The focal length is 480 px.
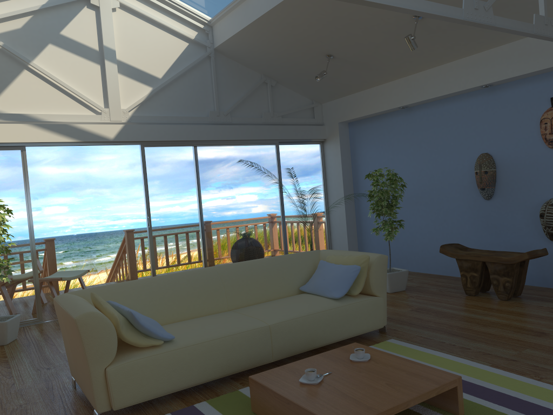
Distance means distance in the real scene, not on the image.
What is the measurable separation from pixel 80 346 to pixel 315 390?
1.35 metres

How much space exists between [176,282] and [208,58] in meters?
3.87

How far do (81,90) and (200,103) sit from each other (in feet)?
4.95

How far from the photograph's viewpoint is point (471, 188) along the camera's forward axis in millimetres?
5650

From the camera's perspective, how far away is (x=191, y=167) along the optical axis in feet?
20.8

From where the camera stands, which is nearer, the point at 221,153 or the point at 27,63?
the point at 27,63

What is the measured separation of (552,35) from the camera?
12.2 feet

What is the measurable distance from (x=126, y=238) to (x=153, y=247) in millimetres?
2028

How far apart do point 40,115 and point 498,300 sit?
17.1 feet

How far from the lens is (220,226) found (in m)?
6.54

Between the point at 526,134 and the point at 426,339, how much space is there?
2687 mm

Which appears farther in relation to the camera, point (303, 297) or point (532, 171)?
point (532, 171)

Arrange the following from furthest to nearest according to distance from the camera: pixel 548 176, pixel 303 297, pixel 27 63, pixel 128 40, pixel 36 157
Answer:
pixel 36 157, pixel 128 40, pixel 27 63, pixel 548 176, pixel 303 297

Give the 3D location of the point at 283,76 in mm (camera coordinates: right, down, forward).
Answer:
(104, -1877, 6864)

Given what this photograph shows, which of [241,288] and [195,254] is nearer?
[241,288]

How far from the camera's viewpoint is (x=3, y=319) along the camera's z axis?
4.67 meters

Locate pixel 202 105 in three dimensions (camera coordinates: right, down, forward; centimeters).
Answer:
(-100, -138, 647)

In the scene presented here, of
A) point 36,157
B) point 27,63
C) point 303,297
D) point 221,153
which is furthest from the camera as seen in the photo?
point 36,157

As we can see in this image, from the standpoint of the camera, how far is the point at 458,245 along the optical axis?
208 inches

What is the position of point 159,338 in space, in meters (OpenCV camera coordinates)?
(-0.72, 0.80, 2.92)

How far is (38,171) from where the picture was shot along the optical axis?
1130 centimetres

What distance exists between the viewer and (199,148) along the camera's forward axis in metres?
6.40

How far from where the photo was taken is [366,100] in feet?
21.9
